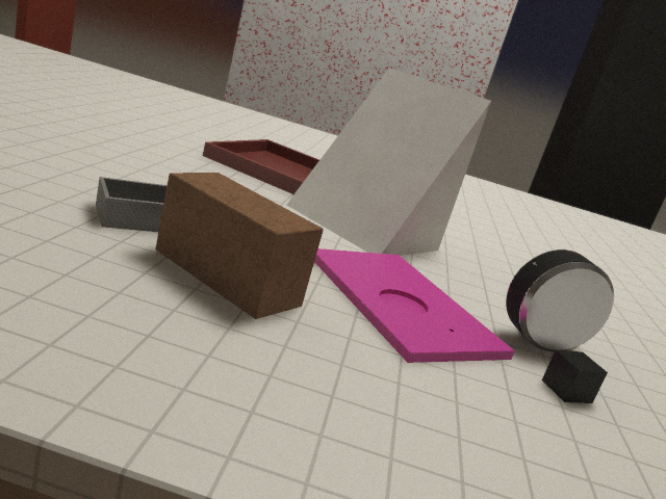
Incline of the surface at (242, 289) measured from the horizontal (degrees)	90
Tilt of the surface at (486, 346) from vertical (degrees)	88
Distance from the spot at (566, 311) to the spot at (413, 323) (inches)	5.3
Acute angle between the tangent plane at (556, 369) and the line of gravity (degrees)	0
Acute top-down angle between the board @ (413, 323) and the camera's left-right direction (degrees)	64
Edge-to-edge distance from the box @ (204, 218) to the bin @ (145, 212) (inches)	0.8
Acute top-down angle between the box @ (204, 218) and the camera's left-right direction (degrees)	40
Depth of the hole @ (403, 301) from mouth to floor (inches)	0.2
